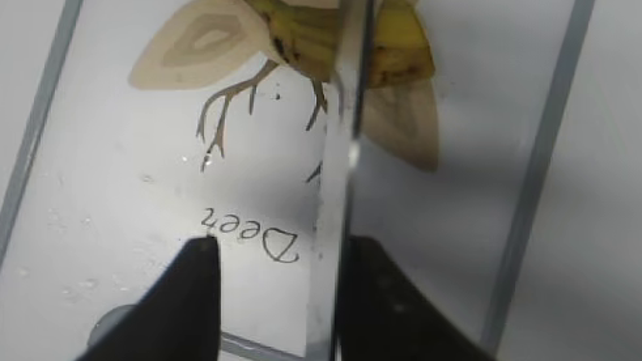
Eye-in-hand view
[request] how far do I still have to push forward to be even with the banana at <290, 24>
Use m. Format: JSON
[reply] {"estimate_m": 0.149}
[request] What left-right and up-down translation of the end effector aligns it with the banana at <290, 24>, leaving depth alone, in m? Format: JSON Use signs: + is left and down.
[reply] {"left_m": -0.006, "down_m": -0.018}
